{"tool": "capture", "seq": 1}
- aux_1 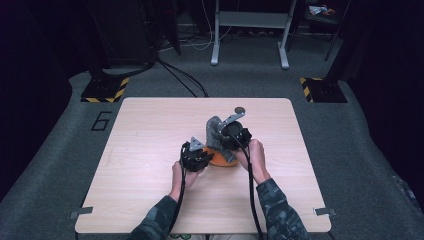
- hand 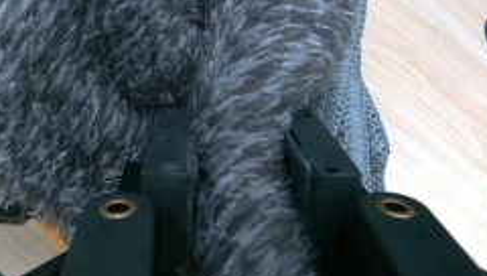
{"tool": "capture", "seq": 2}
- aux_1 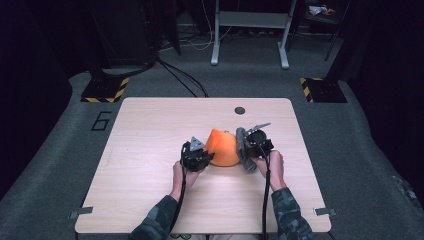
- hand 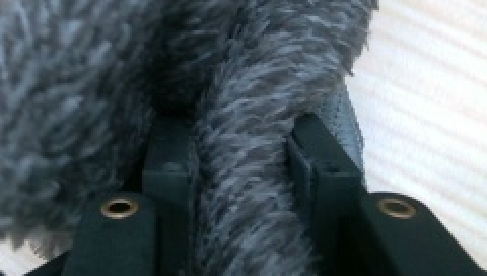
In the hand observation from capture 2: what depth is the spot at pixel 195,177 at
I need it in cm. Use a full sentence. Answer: Looking through the camera, the spot at pixel 195,177 is about 8.5 cm away.
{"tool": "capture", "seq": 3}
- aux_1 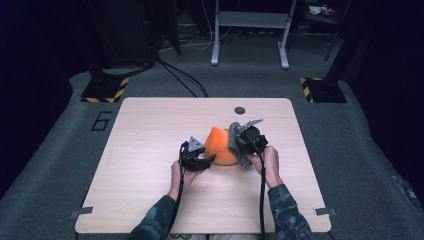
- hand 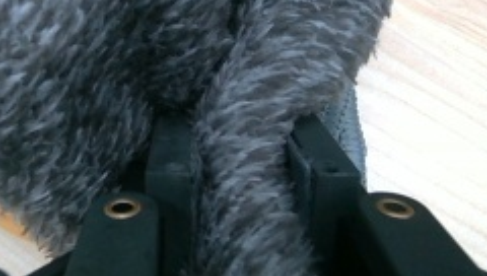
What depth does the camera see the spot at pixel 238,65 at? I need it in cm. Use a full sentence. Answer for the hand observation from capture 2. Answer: Along the camera's viewing axis, the spot at pixel 238,65 is 9.3 cm out.
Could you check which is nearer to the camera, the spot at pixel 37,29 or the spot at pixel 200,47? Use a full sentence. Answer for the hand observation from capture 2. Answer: Weighing the spot at pixel 37,29 against the spot at pixel 200,47 for camera distance, the nearer is the spot at pixel 37,29.
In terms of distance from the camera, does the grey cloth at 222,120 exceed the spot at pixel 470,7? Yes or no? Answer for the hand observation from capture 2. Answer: No.
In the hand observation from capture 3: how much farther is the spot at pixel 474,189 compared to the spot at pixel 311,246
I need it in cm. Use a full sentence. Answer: The additional distance from the camera to the spot at pixel 474,189, beyond the spot at pixel 311,246, is 13.0 cm.
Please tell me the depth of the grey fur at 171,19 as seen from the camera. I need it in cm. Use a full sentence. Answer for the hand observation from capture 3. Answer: Relative to the camera, the grey fur at 171,19 sits at a depth of 8.8 cm.
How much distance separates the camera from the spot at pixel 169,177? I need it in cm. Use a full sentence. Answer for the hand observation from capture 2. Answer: The distance between the lens and the spot at pixel 169,177 is 7.7 cm.
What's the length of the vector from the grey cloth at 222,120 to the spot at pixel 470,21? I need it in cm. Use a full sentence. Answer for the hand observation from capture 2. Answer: Between the grey cloth at 222,120 and the spot at pixel 470,21, the distance is 15.7 cm.
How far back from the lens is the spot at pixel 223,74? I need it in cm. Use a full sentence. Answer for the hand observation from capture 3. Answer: The scene depth at the spot at pixel 223,74 is 9.5 cm.
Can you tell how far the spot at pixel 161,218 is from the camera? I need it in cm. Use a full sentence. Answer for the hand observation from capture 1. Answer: The estimated depth of the spot at pixel 161,218 from the camera is 7.7 cm.
